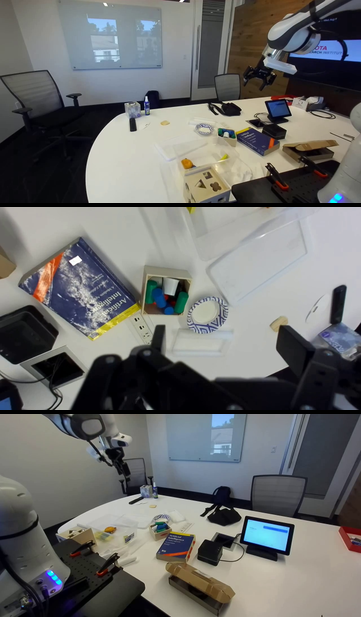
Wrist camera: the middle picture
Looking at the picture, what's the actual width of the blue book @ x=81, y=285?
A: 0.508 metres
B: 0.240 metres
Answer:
B
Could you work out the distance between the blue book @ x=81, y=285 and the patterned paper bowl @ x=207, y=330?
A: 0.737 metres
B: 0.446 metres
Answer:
B
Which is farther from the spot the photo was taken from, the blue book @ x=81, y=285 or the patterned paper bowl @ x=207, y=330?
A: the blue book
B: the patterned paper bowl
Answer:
B
